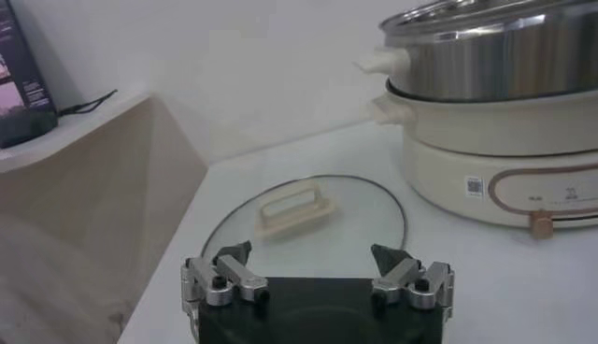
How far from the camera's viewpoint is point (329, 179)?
0.53 m

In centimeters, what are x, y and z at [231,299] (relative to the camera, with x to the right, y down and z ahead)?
(-3.3, 6.0, 14.5)

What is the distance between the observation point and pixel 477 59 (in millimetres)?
254

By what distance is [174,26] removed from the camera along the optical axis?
618 millimetres

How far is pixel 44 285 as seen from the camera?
37.03 inches

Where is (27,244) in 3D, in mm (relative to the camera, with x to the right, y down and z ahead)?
(-777, 202, 866)

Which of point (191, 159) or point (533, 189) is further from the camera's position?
point (191, 159)

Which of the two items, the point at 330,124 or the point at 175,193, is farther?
the point at 175,193

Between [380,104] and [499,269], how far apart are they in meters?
0.22

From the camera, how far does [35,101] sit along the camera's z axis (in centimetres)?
62.9

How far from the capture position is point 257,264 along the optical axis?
39.6 cm

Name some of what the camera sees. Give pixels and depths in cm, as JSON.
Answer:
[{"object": "cover", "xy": [308, 219], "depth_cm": 39.7}]

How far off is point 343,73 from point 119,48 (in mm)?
474

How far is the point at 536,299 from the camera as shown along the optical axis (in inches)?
10.26

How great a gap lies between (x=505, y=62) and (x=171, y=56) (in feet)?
2.01

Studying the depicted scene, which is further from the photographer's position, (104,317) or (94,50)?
(104,317)

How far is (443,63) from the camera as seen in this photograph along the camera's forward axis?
0.912 ft

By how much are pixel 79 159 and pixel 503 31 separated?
0.87m
